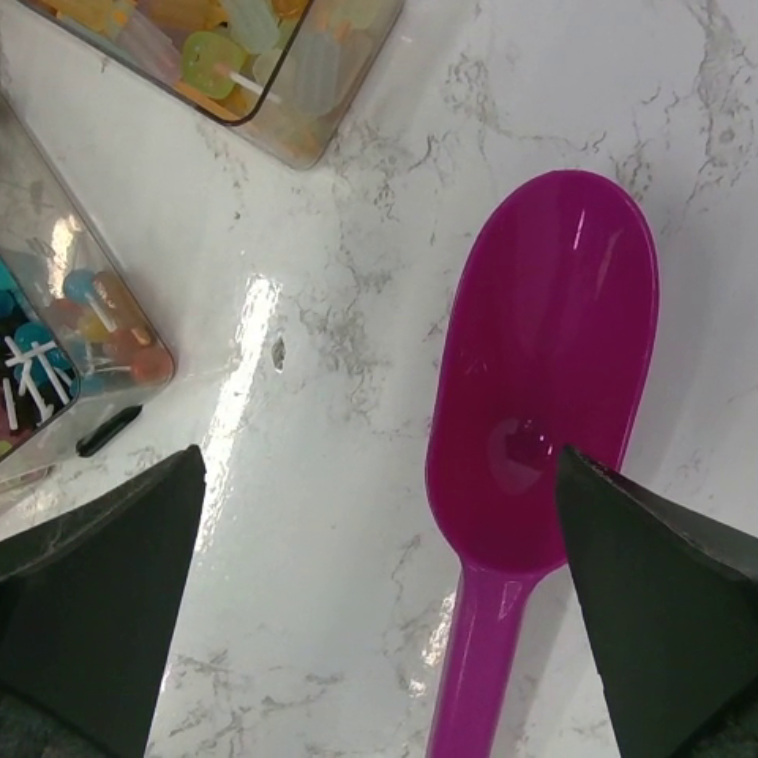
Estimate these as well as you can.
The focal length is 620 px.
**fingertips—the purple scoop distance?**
7.2 centimetres

